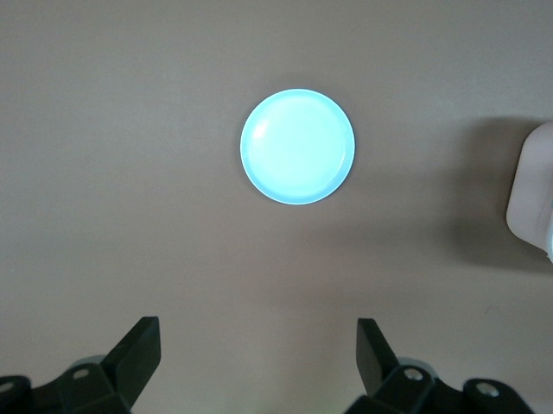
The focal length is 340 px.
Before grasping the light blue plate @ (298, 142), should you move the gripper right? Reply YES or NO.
YES
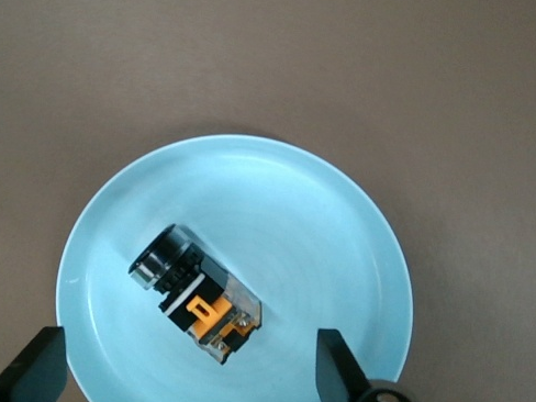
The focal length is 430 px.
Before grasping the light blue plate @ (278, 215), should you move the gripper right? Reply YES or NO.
YES
